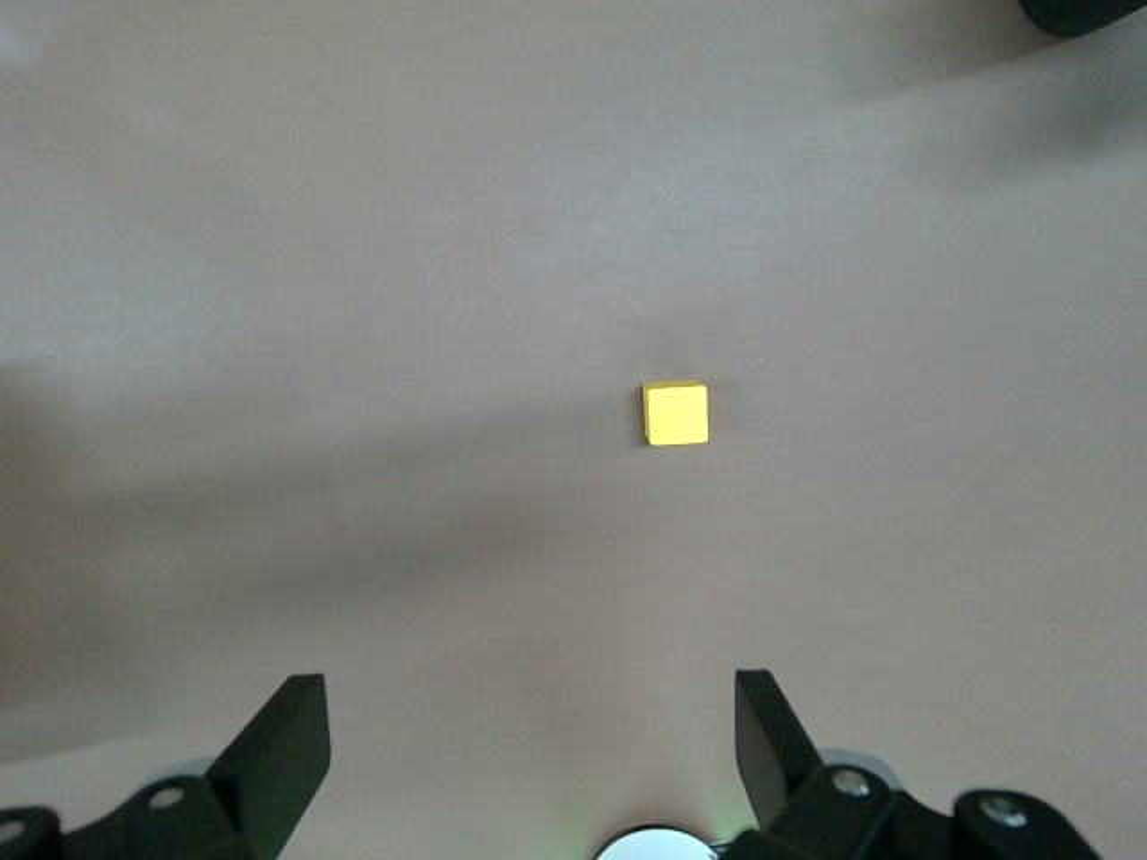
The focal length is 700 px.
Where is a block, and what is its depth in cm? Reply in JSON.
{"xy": [674, 412], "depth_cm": 58.9}
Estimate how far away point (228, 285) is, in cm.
61.7
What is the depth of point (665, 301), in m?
0.61
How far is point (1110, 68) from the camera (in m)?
0.57
